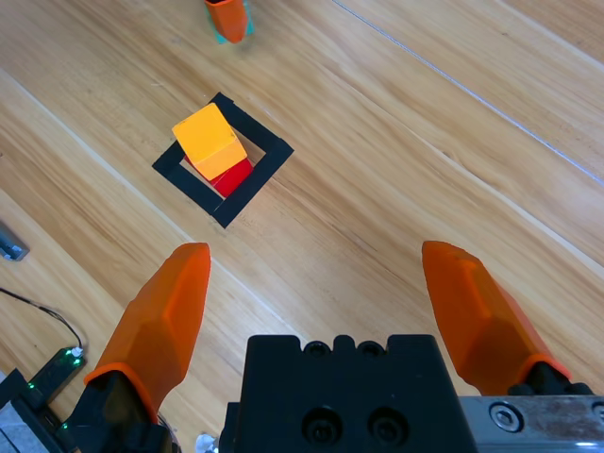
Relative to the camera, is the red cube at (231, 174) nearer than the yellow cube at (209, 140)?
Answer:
No
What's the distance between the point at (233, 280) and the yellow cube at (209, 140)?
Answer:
13.1 cm
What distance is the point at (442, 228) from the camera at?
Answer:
34.0 cm
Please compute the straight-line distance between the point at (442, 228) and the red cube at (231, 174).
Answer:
19.8 cm
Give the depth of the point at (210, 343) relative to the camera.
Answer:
33.7 cm
